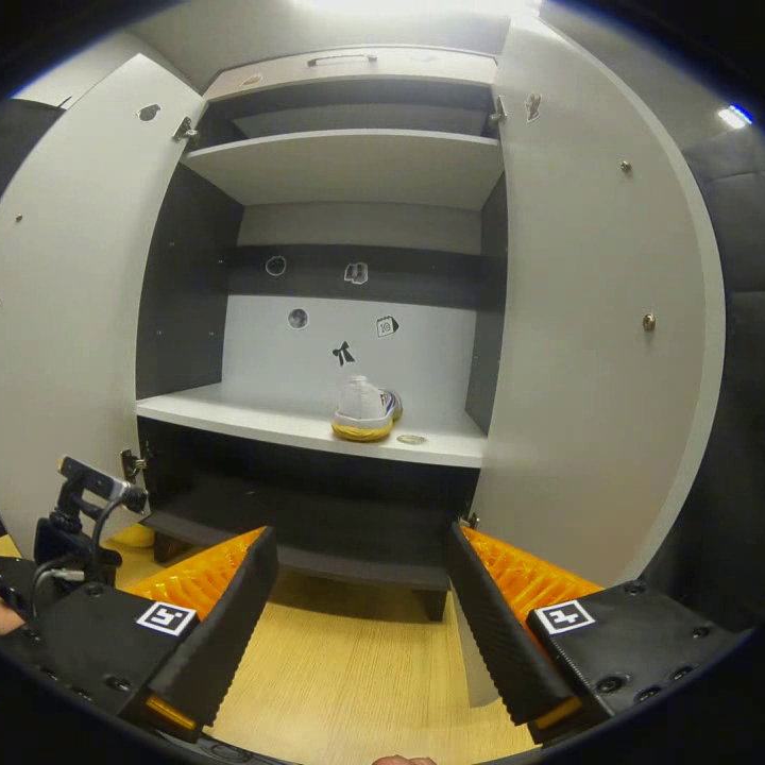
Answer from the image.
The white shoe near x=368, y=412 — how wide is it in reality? 6.7cm
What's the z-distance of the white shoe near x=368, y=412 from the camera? 36.0cm
